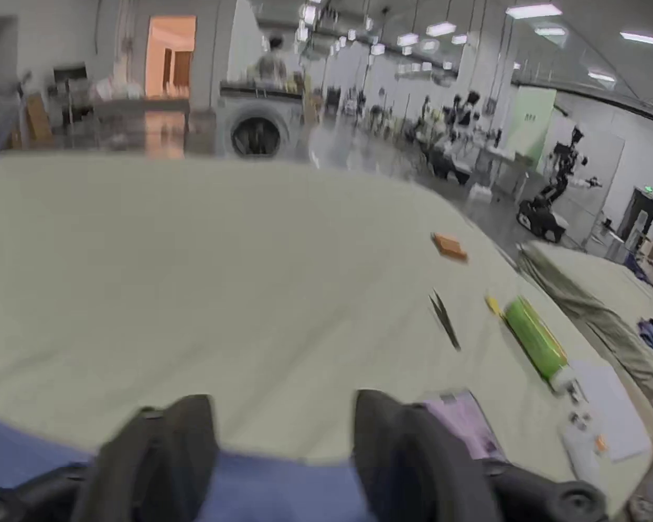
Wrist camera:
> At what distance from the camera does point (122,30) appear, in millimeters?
About 3981 millimeters.
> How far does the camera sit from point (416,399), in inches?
About 12.2 inches.
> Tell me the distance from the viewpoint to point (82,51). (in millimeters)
About 3684 millimeters.
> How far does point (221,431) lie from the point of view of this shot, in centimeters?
About 23.4 centimeters.
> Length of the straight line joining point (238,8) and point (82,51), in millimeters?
About 3547 millimeters.
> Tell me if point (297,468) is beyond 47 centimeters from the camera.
No.
